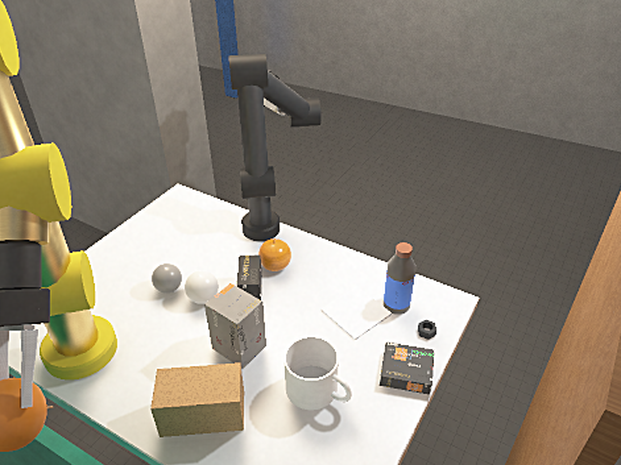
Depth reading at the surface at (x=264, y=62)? 43.3 in
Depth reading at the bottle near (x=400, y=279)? 41.5 in
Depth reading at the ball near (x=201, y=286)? 43.1 in
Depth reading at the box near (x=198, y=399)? 34.3 in
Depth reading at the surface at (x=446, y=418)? 70.0 in
